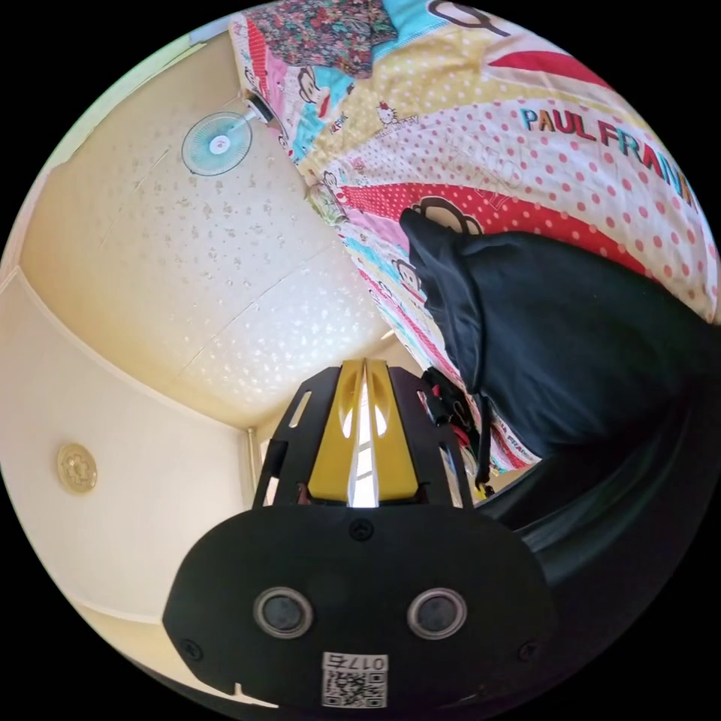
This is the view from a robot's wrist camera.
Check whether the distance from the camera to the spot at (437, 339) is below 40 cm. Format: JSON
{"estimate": false}
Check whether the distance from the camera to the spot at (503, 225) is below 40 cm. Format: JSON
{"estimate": true}
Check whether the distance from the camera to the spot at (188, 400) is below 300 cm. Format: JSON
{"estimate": true}
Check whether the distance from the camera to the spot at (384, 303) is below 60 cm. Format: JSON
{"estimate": false}
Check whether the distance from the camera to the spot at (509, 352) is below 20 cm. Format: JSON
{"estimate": false}
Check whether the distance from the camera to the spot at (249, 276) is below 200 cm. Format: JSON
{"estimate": true}
